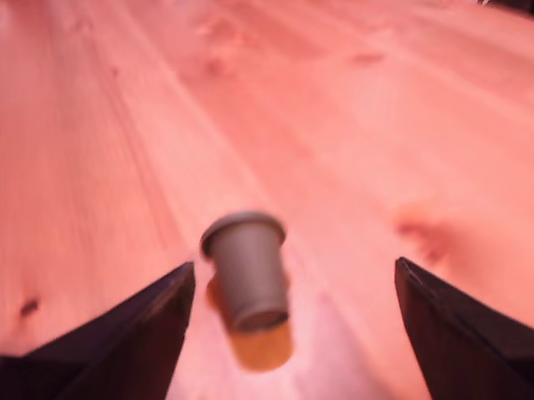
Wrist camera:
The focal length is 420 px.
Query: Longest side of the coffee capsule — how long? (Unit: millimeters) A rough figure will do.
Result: 44 millimetres
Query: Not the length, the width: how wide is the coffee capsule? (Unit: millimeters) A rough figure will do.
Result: 27 millimetres
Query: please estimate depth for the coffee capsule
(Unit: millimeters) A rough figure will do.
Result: 156 millimetres
